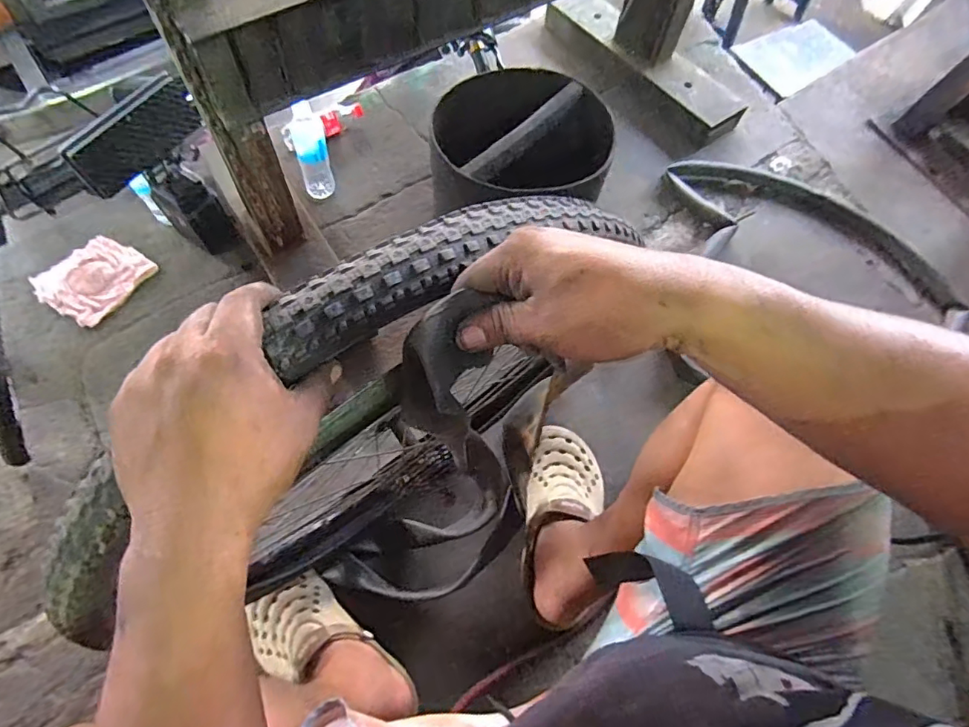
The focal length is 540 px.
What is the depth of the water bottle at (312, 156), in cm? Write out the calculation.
Edge pixels: (300, 101), (320, 201)
Real size ≈ 20.7 cm
Size in pixels = √((320 − 300)² + (201 − 101)²) = 102 px
Depth = focal length × real size / size in pixels = 540 × 20.7 / 102 = 109.6 cm
